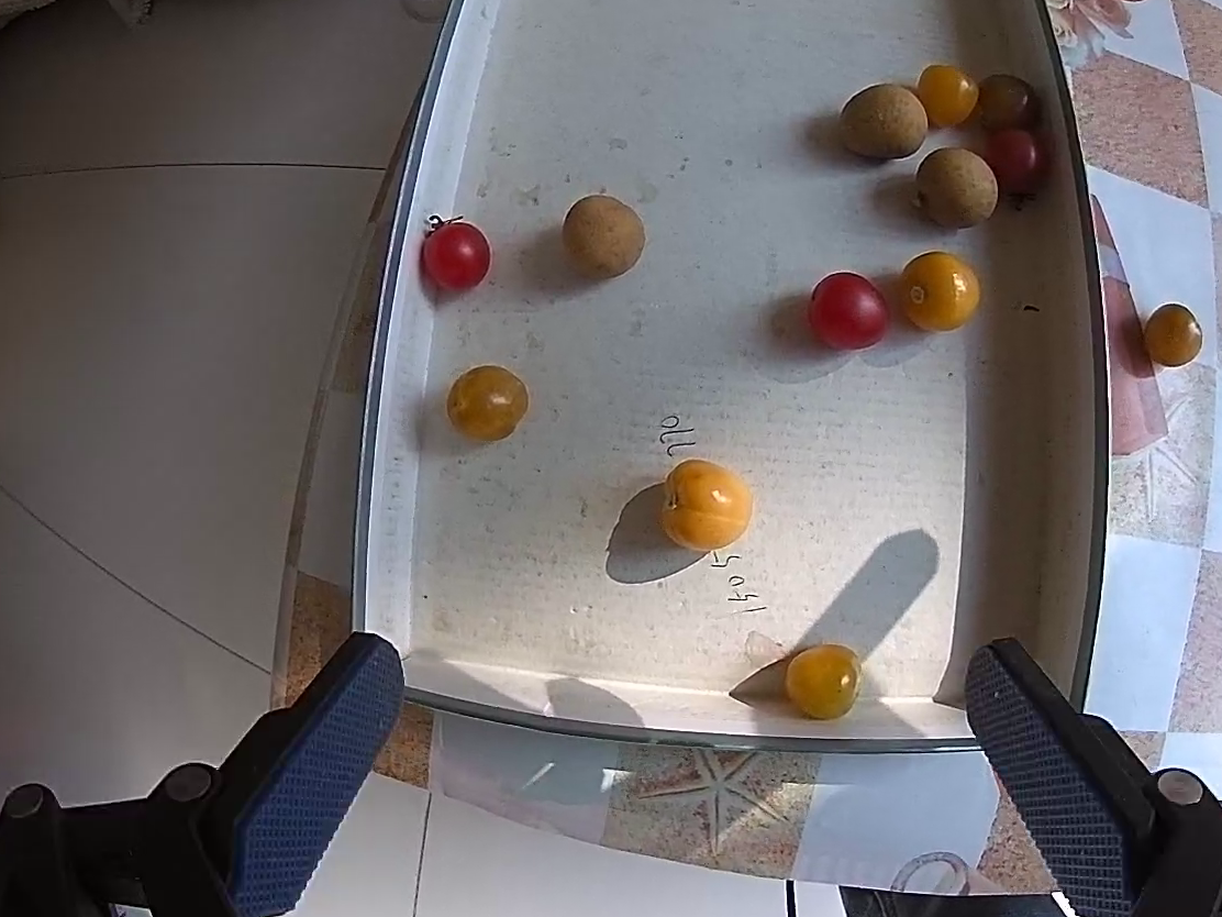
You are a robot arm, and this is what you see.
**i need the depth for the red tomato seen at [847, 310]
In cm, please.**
About 18.4 cm

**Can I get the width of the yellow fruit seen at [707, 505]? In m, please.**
About 0.024 m

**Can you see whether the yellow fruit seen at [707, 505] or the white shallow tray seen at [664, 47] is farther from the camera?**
The white shallow tray

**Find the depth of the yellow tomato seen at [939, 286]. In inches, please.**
About 7.1 in

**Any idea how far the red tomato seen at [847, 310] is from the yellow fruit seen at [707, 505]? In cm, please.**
About 6.7 cm

